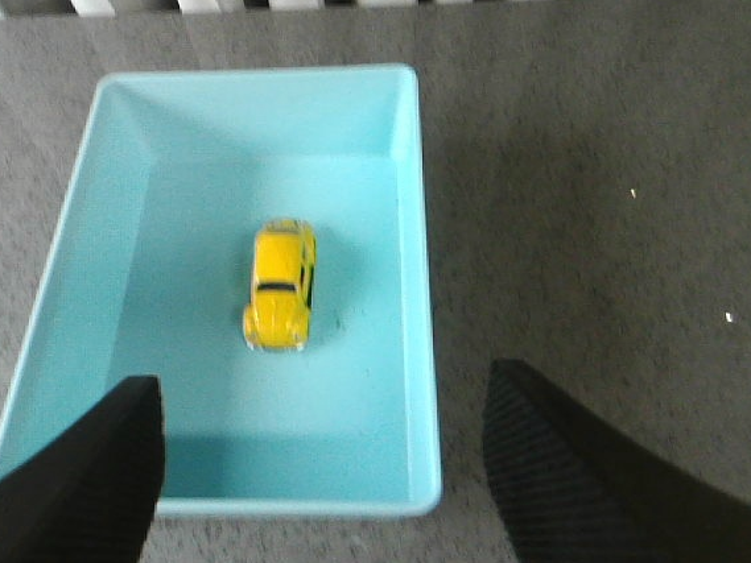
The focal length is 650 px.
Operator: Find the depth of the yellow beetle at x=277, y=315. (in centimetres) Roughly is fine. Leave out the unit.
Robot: 45
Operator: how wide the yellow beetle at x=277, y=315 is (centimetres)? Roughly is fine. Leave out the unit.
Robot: 4
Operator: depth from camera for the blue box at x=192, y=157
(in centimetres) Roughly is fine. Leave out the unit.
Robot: 57
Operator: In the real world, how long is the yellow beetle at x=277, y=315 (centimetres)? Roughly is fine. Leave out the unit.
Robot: 10
